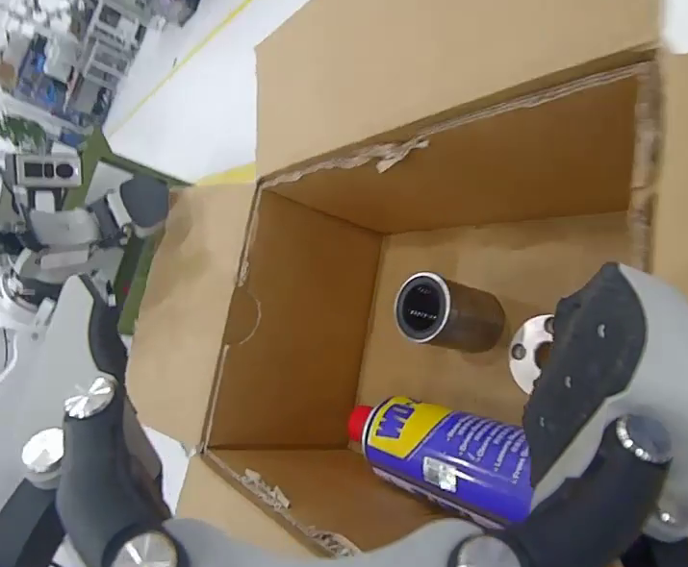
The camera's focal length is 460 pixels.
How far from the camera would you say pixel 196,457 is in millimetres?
373 mm or so.
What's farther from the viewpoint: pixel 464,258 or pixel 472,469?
Pixel 464,258 lies farther out.
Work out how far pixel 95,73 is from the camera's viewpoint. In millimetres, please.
Somewhere near 5042 mm.
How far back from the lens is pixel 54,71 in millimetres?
Pixel 54,71 sits about 4912 mm away.
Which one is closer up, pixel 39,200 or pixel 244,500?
Pixel 244,500 is nearer the lens.
